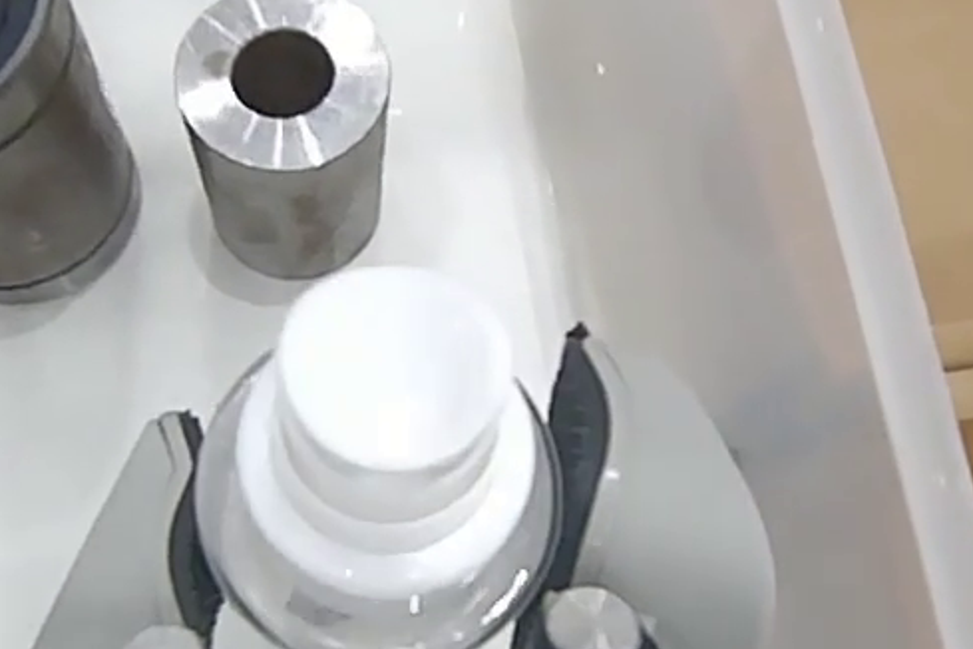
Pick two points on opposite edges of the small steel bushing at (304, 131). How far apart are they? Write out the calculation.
True size ≈ 3.5 cm
Opposite edges: (186, 131), (387, 131)
Size in the image = 387 − 186 = 201 px
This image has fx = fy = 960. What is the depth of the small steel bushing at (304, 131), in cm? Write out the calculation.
Depth = focal length × true size ÷ size in the image = 960 × 3.5 ÷ 201 = 16.7 cm
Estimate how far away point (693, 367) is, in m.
0.163
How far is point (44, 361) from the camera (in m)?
0.207
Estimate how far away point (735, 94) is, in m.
0.136
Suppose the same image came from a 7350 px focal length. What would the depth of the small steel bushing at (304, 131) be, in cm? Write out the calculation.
Depth = focal length × true size ÷ size in the image = 7350 × 3.5 ÷ 201 = 128.0 cm
